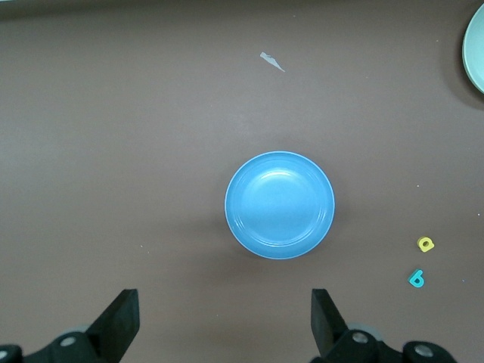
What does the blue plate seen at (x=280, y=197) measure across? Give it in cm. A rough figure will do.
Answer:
around 20 cm
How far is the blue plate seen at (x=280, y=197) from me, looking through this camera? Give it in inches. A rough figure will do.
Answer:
around 21 in
